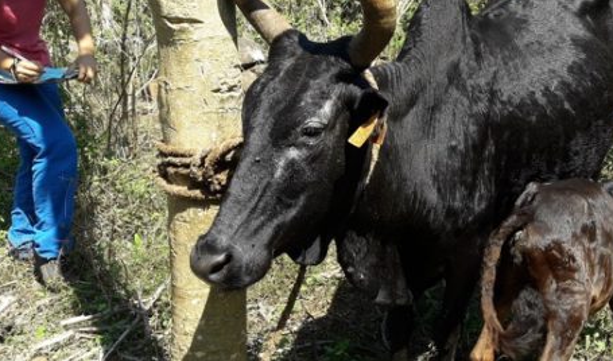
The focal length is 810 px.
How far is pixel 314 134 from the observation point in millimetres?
2823

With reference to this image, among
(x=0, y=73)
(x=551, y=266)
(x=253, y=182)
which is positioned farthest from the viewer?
(x=0, y=73)

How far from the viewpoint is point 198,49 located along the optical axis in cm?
275

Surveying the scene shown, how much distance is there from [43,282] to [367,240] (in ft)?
7.17

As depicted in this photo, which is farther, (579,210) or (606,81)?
(606,81)

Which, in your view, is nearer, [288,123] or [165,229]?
[288,123]

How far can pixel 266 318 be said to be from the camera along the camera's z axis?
4293 millimetres

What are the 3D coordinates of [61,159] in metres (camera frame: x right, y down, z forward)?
(-1.34, -0.12, 4.53)

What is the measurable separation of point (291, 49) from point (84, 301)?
2241mm

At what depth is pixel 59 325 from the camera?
4.33 metres

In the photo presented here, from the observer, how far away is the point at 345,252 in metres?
3.38

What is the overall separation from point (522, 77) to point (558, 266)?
1.13 meters

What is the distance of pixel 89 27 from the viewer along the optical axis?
456 centimetres

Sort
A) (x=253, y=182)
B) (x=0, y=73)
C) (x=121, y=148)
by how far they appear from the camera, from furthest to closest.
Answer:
(x=121, y=148) → (x=0, y=73) → (x=253, y=182)

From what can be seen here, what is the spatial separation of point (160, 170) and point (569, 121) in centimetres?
226

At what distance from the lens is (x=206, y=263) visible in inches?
102

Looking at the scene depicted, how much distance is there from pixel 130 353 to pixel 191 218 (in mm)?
1460

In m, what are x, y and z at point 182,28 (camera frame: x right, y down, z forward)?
(-0.41, -0.51, 2.73)

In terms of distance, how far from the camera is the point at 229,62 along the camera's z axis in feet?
9.28

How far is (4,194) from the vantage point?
5389 millimetres

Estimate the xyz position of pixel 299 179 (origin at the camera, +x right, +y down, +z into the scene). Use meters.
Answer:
(-0.02, 0.00, 2.82)

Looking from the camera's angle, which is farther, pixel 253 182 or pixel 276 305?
pixel 276 305

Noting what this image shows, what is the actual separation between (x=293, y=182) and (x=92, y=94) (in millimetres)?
3154
